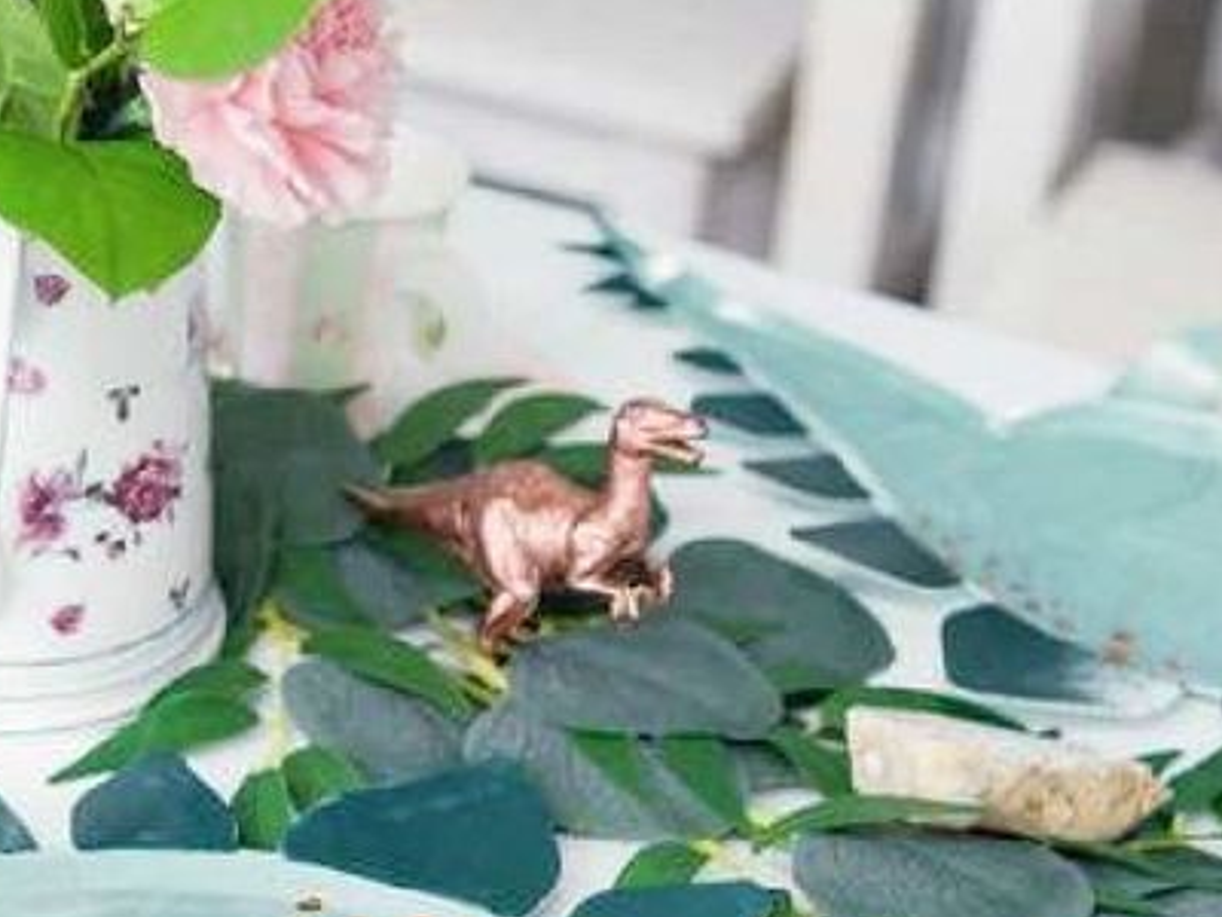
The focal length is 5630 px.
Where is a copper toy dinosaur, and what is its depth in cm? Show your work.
Pixel: (554, 524)
Edges: (371, 515), (701, 456)
Span in pixels = √((701 − 371)² + (515 − 456)²) = 335 px
Physical span ≈ 7.6 cm
Distance = focal length × physical span ÷ span in pixels = 5630 × 7.6 ÷ 335 = 127.7 cm
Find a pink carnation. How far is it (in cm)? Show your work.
Pixel: (291, 117)
Edges: (197, 175), (392, 56)
Span in pixels = √((392 − 197)² + (175 − 56)²) = 228 px
Physical span ≈ 4.7 cm
Distance = focal length × physical span ÷ span in pixels = 5630 × 4.7 ÷ 228 = 116.1 cm
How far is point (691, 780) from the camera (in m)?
1.246
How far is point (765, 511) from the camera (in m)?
1.388
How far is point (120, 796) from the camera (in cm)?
120.7
